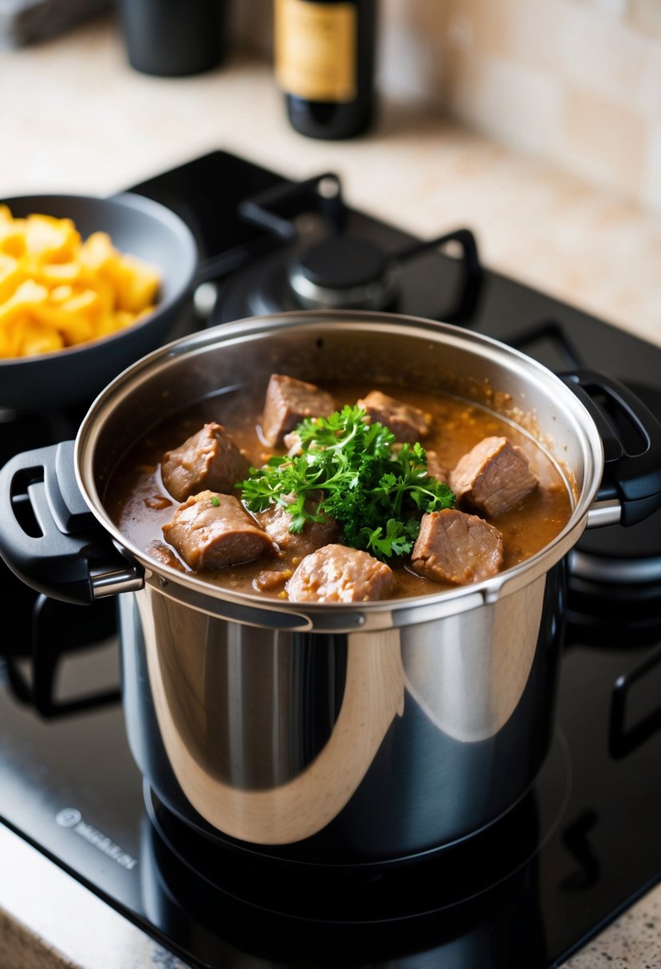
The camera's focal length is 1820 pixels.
Between the fresh parsley garnish and the pot rim, the one closer to the camera is the pot rim.
The chunk of stewed meat at (215, 532) has a depth from the camera of 0.785 metres.
Of the point at (313, 775) and the point at (445, 353), the one sitting further away is the point at (445, 353).
The actual distance between the pot rim at (338, 613) and the fresh parsley garnish at (352, 484) is close to 0.122 metres.
From the lens, the metal pot body at (340, 669) is about 0.713 metres away.
In this image, the depth of the point at (626, 594) is roughly 0.946 metres.
